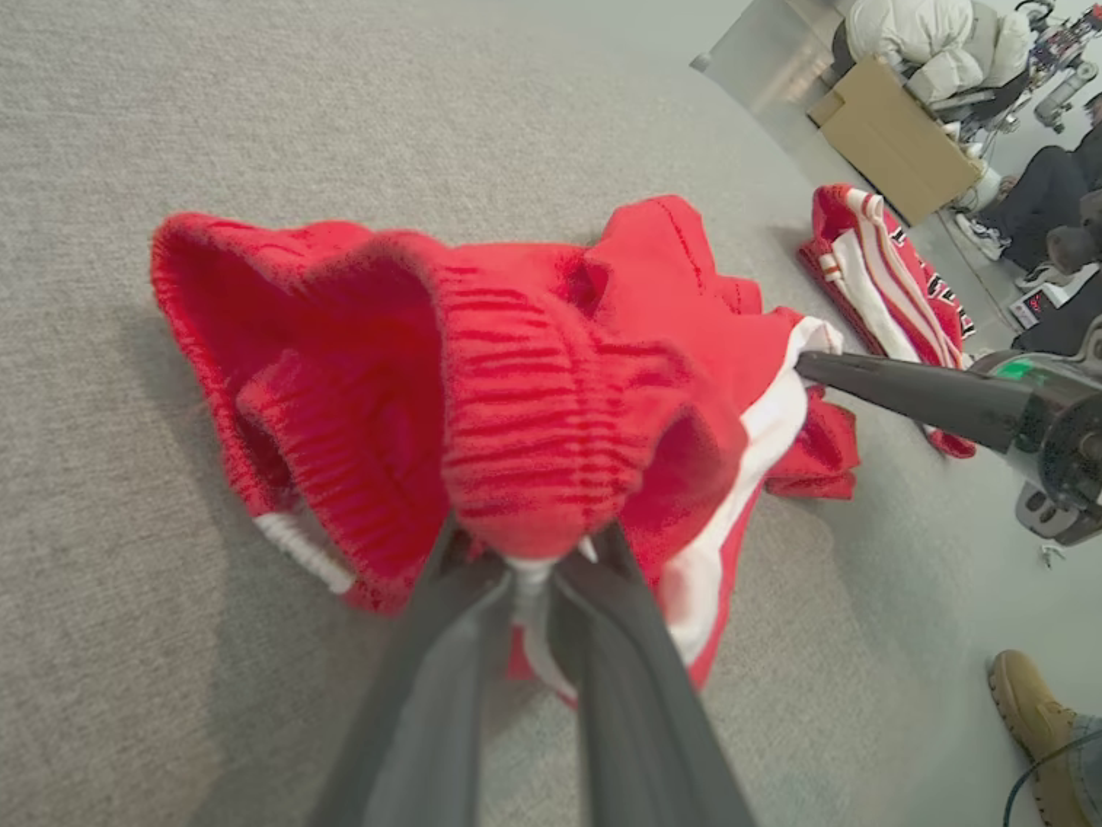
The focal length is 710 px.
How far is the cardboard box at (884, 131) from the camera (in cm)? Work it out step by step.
True span: about 58.6 cm
Edges: (838, 85), (952, 199)
Apparent span = sqrt((952 - 838)^2 + (199 - 85)^2) = 161 px
Depth = focal length * true span / apparent span = 710 * 58.6 / 161 = 258.4 cm
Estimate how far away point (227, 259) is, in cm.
14.2
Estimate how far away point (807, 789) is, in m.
0.230
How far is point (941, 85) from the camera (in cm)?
264.7
